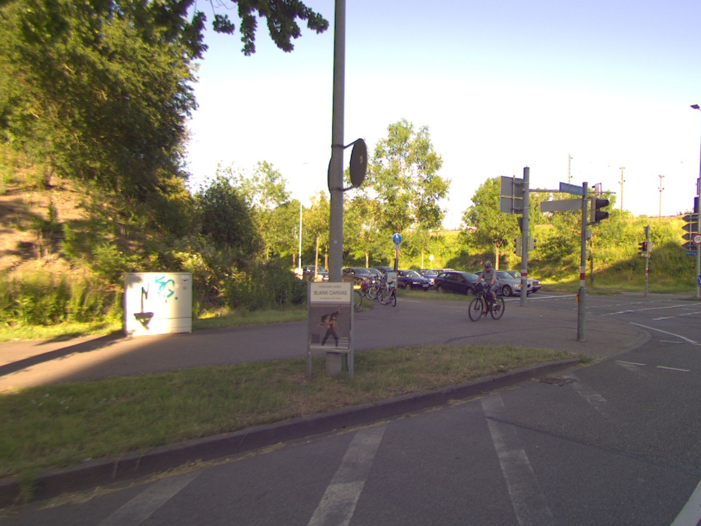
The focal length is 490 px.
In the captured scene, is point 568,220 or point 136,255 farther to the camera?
point 568,220

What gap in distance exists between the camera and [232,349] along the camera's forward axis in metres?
8.15

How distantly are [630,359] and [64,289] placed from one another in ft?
36.4

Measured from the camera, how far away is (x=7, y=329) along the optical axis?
9196 mm

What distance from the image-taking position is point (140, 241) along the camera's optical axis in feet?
47.3

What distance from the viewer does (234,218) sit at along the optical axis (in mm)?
27534

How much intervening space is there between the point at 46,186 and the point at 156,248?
4968 millimetres

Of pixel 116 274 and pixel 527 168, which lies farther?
pixel 527 168

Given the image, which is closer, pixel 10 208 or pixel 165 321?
pixel 165 321

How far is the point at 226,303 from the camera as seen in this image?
1415cm

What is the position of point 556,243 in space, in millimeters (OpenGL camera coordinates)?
(23709, 2149, -55031)

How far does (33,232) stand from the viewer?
13.1 m

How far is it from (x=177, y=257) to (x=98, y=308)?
323cm

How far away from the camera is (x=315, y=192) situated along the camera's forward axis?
3727cm

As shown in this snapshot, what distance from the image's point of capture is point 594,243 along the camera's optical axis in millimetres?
48707

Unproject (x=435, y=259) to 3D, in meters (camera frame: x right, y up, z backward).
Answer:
(12.27, 0.50, -69.95)

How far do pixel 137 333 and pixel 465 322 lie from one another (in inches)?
310

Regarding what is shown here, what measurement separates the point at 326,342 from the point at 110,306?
713 cm

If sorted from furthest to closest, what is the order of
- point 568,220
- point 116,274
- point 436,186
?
point 568,220
point 436,186
point 116,274

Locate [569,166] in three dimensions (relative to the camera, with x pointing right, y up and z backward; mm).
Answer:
(26921, 11361, -58551)

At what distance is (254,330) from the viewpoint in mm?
10195

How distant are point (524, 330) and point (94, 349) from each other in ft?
29.5

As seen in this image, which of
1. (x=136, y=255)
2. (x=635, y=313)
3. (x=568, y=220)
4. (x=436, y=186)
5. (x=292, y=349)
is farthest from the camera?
(x=568, y=220)
